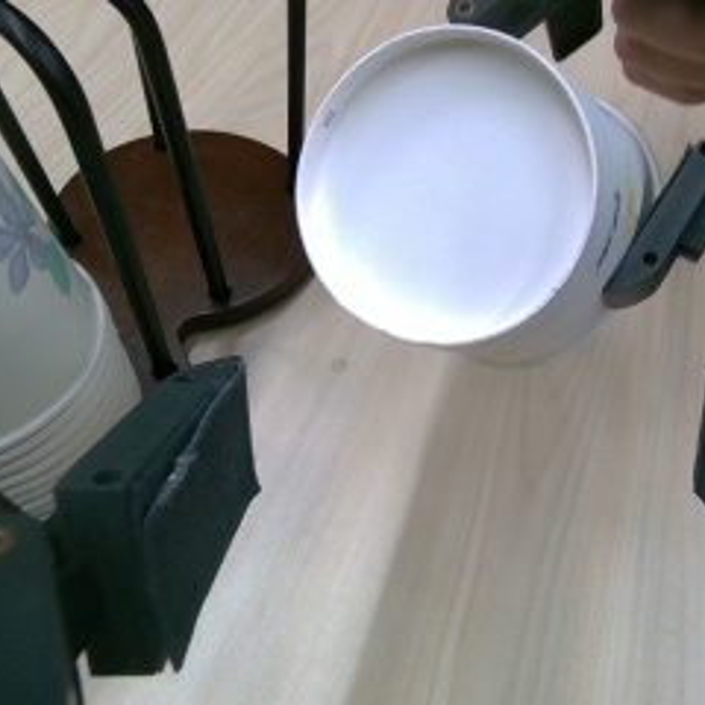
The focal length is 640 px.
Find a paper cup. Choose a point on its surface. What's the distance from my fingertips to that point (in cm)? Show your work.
Where the fingertips would meet: pixel (469, 395), depth ≈ 11.4 cm
Paper cup: pixel (477, 174), depth ≈ 10.7 cm
Forward = object depth − fingertip depth = 10.7 − 11.4 = -0.7 cm
Right of the fingertips ≈ 0.1 cm
Down from the fingertips ≈ -3.7 cm
Distance = √(forward² + right² + down²) = √((-0.7)² + 0.1² + (-3.7)²) = 3.8 cm
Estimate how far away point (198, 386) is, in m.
0.089
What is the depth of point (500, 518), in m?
0.212
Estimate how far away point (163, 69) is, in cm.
16.0
